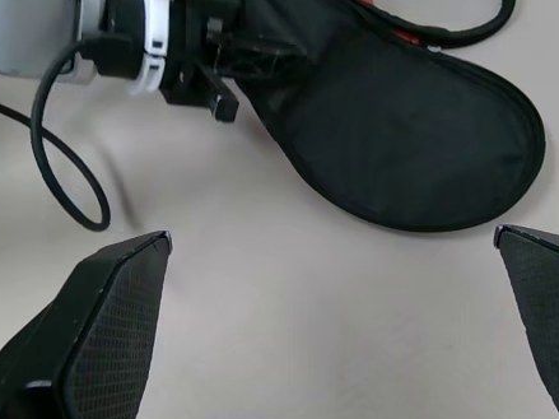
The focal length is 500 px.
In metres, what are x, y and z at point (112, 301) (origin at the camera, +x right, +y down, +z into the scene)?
(-0.024, 0.013, 0.072)

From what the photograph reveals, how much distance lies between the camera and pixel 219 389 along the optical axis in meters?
0.248

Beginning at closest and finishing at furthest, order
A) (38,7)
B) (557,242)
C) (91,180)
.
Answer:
(557,242) < (38,7) < (91,180)

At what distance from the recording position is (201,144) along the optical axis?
0.337m

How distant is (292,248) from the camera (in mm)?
292

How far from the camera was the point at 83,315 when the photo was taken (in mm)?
67

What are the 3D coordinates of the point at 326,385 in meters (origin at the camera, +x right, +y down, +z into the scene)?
(0.023, 0.087, 0.248)

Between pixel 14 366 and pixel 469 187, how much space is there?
0.949ft

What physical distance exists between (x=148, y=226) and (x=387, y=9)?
0.287 meters

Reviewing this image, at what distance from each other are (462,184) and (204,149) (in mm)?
168

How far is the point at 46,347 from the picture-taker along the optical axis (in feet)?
0.204

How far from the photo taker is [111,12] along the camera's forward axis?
0.250 m

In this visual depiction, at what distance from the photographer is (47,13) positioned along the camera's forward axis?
235 mm

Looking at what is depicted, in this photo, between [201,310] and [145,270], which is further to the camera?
[201,310]

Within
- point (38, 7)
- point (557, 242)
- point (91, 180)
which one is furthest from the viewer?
point (91, 180)

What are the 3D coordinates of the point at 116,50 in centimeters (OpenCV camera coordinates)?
(-8.4, -8.2, 25.4)

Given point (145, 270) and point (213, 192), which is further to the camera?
point (213, 192)

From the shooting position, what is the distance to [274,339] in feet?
0.858

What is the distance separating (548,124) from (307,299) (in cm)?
22.1

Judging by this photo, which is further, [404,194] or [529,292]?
[404,194]

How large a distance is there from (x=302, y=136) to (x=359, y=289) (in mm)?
110

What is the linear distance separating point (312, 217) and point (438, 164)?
0.088 m

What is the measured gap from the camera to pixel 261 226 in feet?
0.988
